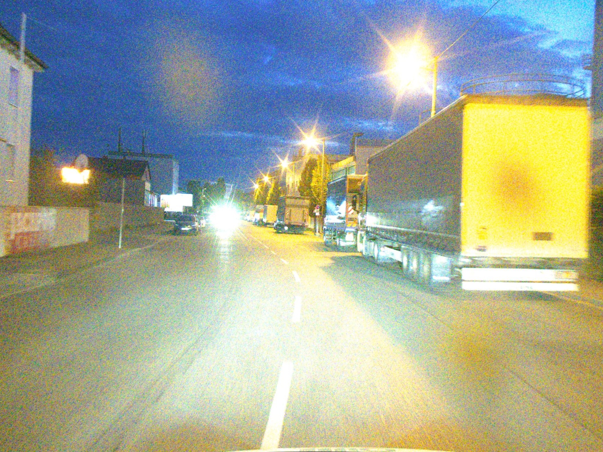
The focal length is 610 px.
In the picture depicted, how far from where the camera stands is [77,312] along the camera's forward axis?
32.7 feet

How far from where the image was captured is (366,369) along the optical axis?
639 cm

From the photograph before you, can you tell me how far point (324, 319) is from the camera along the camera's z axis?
31.3 ft

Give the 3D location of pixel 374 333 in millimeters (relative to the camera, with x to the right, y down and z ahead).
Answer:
(1019, 1431, 8440)

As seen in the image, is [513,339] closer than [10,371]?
No

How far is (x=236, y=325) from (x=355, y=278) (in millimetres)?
7525

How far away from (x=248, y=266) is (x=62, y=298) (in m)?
8.41

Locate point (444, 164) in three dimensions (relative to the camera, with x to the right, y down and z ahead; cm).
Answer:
(323, -133, 1362)

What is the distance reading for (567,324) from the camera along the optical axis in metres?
9.35

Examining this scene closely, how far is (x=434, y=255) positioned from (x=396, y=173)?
5.38 meters

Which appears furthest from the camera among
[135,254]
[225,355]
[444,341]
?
[135,254]

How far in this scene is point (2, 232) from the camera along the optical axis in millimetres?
18021

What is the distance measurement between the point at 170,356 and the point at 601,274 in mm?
13056

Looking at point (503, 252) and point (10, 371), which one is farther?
point (503, 252)

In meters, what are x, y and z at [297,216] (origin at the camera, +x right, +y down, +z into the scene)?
(-0.39, -0.92, 64.87)

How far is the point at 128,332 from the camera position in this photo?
8.41m

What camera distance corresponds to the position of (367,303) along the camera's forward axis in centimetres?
1135

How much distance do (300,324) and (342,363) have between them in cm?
244

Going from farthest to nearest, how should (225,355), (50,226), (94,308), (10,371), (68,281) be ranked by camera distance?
(50,226), (68,281), (94,308), (225,355), (10,371)

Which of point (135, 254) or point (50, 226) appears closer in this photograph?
point (50, 226)

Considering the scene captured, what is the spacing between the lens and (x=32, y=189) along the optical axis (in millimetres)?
28793

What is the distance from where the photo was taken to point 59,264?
17.5 meters

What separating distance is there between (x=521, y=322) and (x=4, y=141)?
71.2 ft
